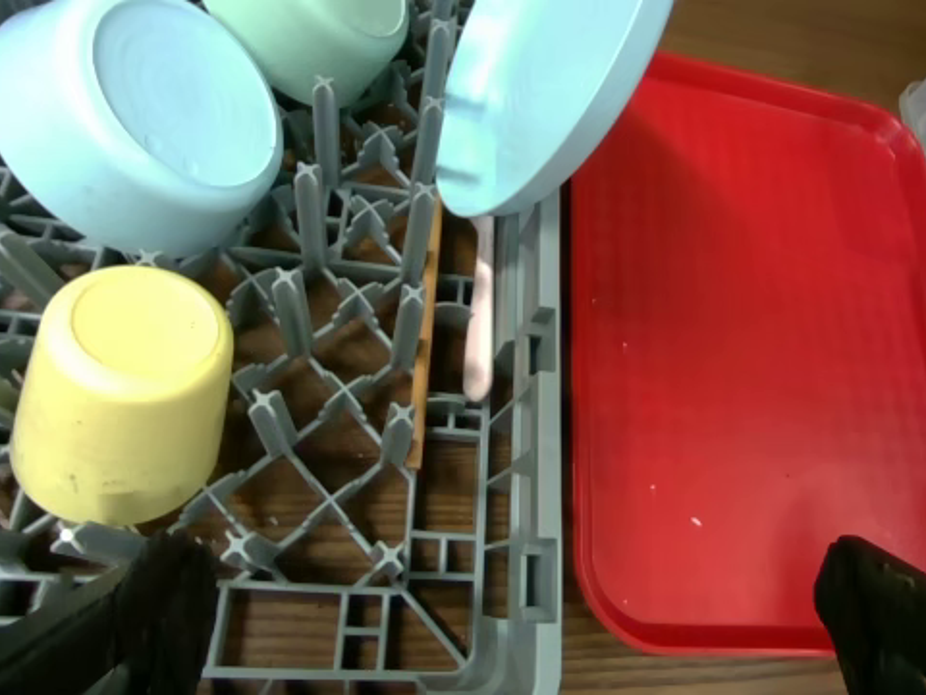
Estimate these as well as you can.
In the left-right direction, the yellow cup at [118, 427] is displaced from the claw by 129 mm left.
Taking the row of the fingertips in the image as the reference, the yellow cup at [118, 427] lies above it.
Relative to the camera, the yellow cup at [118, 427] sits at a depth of 201 mm.
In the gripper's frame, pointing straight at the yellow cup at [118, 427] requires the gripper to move down.
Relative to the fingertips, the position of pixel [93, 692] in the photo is lower.
